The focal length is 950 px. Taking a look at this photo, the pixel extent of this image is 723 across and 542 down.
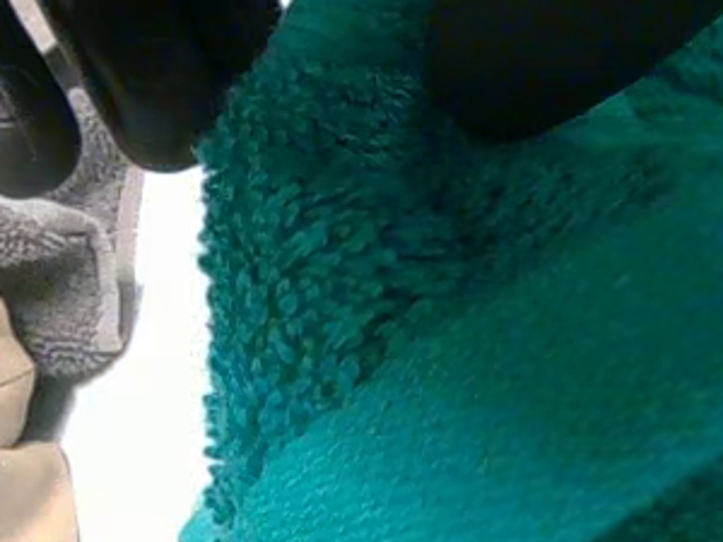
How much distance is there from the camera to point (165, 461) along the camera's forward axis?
230 millimetres

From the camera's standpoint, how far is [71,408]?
0.912ft

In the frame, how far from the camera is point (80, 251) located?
26.7 cm

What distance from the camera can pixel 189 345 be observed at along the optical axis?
0.252 m

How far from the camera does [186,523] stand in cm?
21.0

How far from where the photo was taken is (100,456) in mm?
253

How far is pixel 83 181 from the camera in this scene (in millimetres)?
337

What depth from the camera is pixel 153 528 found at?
0.220 metres

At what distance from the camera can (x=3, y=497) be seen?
229 mm

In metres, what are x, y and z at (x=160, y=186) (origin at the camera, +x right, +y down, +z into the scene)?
(-0.071, -0.030, 0.327)

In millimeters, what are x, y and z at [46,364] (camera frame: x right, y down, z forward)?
(-92, 27, 273)
